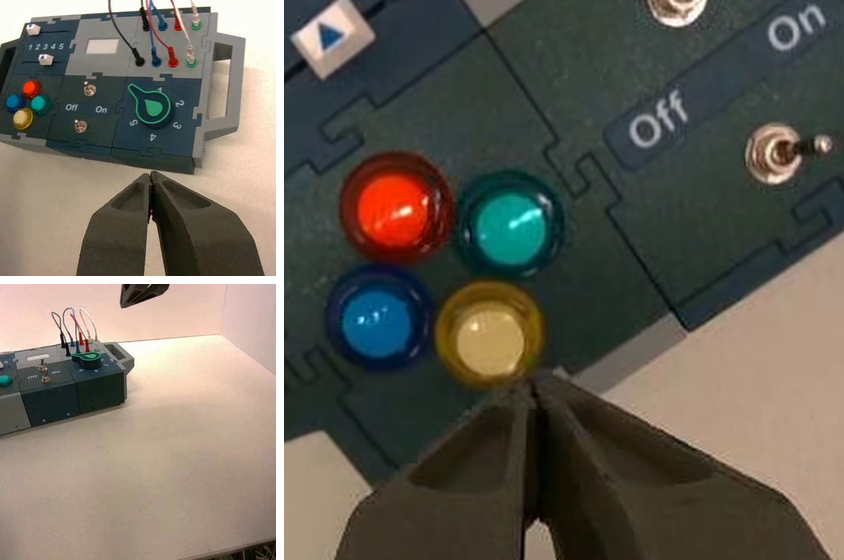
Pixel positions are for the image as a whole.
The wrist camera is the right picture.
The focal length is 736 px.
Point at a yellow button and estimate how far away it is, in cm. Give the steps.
Location: (489, 337)
Endpoints: (435, 334), (543, 334)
Apparent size = 543 - 435 = 108 px
Actual size: about 3.2 cm
Distance from the camera = focal length * actual size / apparent size = 736 * 3.2 / 108 = 21.8 cm
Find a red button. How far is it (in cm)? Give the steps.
Location: (400, 207)
Endpoints: (340, 208), (453, 208)
Apparent size = 453 - 340 = 113 px
Actual size: about 3.2 cm
Distance from the camera = focal length * actual size / apparent size = 736 * 3.2 / 113 = 20.8 cm
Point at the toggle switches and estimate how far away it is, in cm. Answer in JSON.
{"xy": [780, 153], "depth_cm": 20.6}
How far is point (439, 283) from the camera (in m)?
0.217
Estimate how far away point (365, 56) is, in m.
0.203
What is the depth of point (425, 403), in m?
0.224
